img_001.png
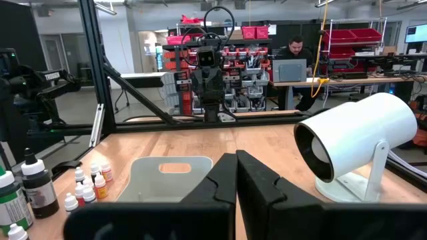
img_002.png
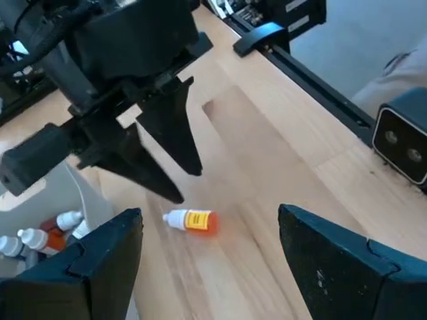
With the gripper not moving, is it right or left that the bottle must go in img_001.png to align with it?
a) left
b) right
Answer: b
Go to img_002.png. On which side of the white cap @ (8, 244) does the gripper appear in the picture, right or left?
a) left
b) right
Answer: b
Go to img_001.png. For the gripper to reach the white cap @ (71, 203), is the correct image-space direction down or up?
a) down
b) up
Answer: a
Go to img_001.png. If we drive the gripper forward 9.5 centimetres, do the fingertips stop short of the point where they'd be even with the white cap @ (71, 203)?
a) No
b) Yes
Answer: b
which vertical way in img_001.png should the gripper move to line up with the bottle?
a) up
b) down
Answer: b
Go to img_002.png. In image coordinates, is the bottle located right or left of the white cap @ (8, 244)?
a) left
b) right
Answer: b
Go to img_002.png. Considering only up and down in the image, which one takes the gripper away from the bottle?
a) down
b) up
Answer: b
